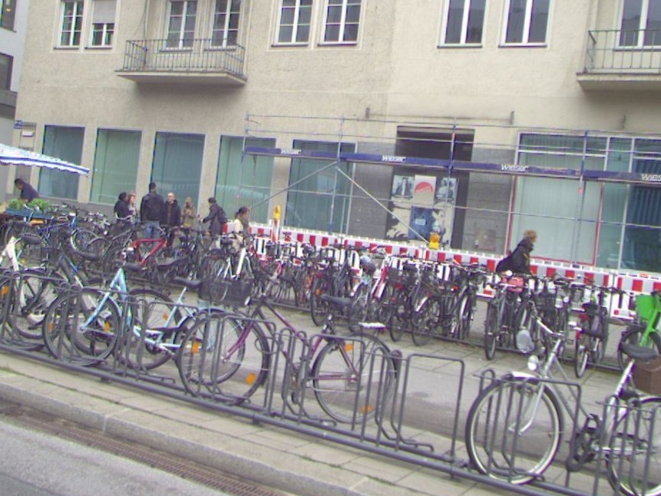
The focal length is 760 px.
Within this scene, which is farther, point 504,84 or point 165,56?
point 165,56

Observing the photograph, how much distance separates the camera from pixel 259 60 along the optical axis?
2301 cm

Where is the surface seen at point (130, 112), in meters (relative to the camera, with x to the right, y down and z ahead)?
(-6.83, -4.43, 25.11)

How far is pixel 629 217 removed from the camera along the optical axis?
724 inches

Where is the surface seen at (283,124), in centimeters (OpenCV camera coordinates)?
(-144, -359, 2258)

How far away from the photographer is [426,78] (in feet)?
68.1

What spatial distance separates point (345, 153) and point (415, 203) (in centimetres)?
229

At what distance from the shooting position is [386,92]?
69.5 ft

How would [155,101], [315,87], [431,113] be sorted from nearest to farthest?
[431,113] < [315,87] < [155,101]

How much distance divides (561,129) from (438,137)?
10.3ft

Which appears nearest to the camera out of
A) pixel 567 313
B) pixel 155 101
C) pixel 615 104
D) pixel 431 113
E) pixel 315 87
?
pixel 567 313

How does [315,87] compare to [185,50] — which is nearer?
[315,87]

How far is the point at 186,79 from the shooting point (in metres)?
23.4

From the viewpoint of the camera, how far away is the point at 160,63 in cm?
2499

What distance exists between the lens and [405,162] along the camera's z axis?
64.7 feet

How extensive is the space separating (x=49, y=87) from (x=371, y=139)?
12959 mm

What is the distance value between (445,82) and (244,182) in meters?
6.71

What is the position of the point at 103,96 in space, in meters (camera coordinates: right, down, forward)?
(-7.96, -5.10, 25.67)

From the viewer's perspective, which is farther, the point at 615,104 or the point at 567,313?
the point at 615,104

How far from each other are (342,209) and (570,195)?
5880 mm

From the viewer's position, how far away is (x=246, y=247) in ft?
41.1

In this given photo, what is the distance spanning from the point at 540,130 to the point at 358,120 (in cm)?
493

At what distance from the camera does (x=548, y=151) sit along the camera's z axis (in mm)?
19162
